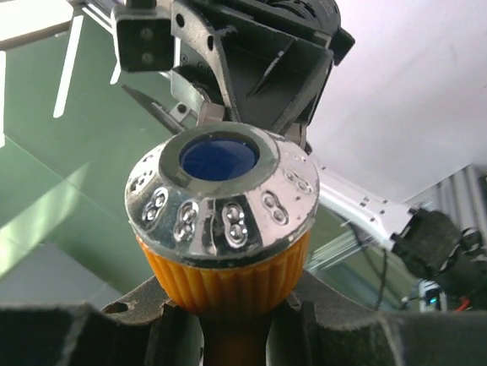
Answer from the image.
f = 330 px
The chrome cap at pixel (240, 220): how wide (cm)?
3.8 cm
